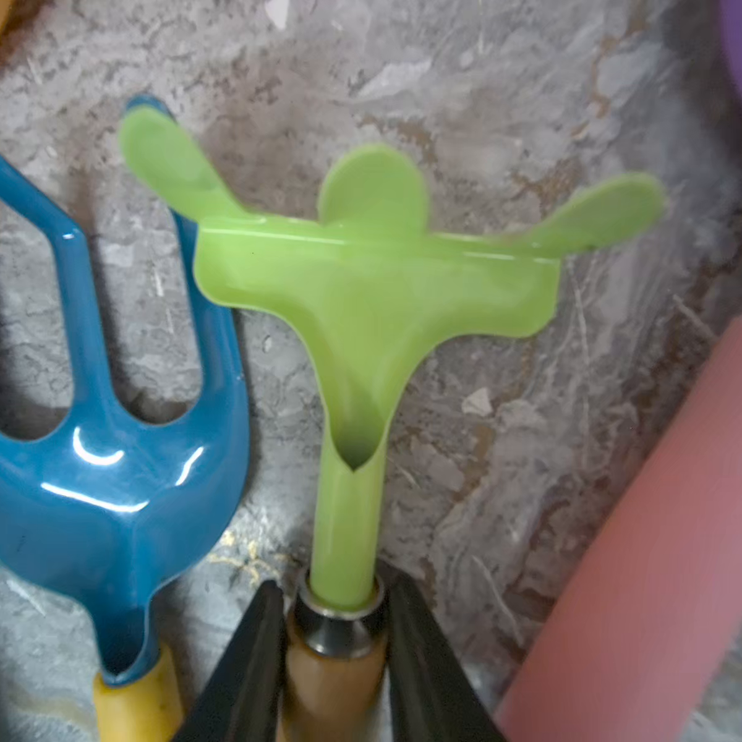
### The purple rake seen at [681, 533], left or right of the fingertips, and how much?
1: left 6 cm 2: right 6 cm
2: right 6 cm

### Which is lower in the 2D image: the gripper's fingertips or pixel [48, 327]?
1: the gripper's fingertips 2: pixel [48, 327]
1: the gripper's fingertips

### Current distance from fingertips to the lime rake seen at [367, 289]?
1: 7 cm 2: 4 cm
1: 7 cm

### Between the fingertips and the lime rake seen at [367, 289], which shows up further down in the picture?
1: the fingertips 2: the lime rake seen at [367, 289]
1: the fingertips

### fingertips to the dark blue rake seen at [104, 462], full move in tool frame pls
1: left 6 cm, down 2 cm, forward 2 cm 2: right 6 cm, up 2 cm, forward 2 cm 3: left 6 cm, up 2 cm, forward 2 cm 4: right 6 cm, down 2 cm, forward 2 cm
3: left 6 cm, up 2 cm, forward 2 cm

